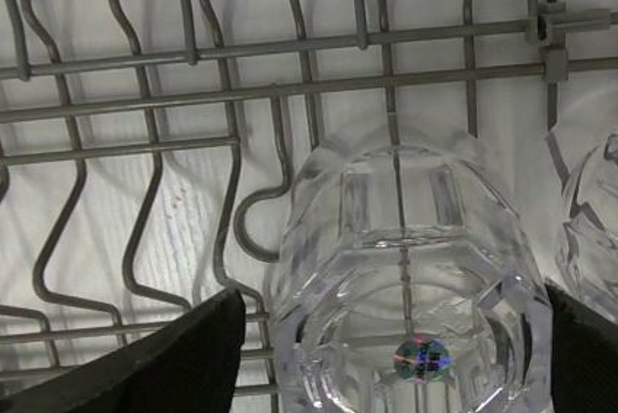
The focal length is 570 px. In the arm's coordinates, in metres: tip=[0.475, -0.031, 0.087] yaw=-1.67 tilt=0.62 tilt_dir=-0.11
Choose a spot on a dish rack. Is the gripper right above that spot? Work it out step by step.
Dish rack: pixel (124, 133)
Spot straight below the gripper: (387, 301)
Error right in the picture ≈ -0.095 m
Error up in the picture ≈ 0.038 m
Picture right, in the arm's axes = (cos(yaw), sin(yaw)) = (cos(-1.67), sin(-1.67)) = (-0.099, -0.995)
Picture up, in the arm's axes = (-sin(yaw), cos(yaw)) = (0.995, -0.099)
Move = error right · picture right + error up · picture up = -0.095 · (-0.099, -0.995) + 0.038 · (0.995, -0.099) = (0.047, 0.091) m
Goal = tip + move = (0.475, -0.031) + (0.047, 0.091) = (0.522, 0.060) m
Distance to move = √(0.047² + 0.091²) = 0.102 m
Lined up (within 0.02 m)? 0.102 ≥ 0.02, so no
